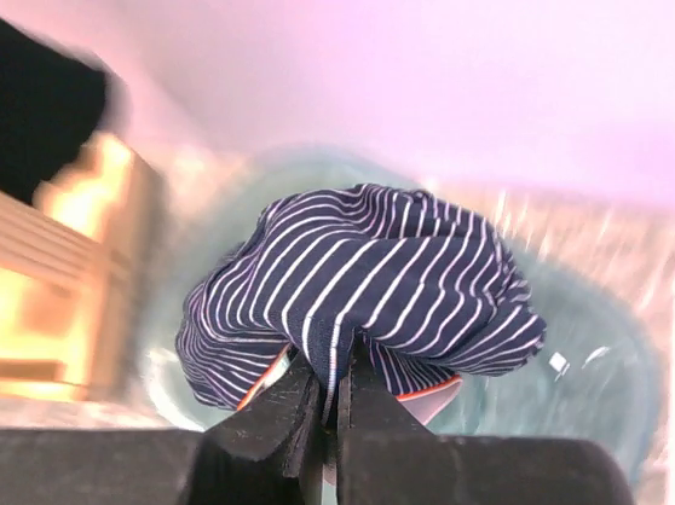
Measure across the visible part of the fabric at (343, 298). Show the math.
Physical span ≈ 12.0 cm
Endpoints: (177, 343), (511, 254)
Span in pixels = √((511 - 177)² + (343 - 254)²) = 346 px
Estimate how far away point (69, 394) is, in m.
0.396
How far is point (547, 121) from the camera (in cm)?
34.0
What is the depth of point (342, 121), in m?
0.391
